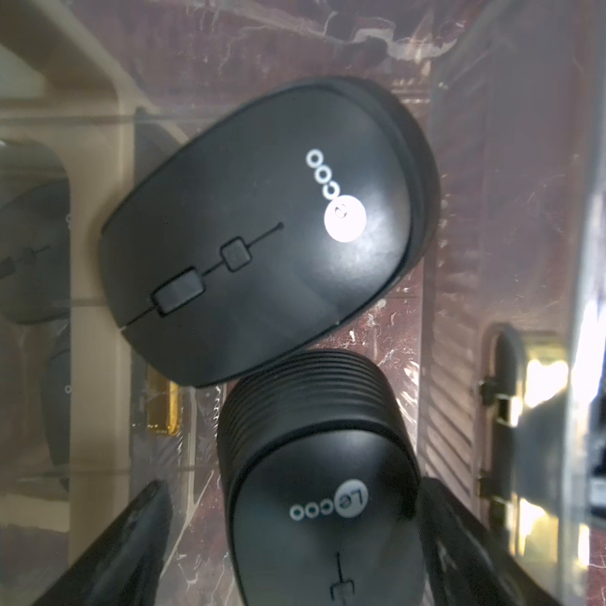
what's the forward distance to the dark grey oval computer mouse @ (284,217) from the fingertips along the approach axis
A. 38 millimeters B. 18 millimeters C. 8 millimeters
B.
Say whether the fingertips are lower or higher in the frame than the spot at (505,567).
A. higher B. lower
A.
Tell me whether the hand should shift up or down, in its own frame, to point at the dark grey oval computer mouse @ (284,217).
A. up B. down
A.
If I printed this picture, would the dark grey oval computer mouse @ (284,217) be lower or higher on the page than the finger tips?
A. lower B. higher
B.
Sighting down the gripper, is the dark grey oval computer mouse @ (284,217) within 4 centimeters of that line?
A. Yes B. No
B.
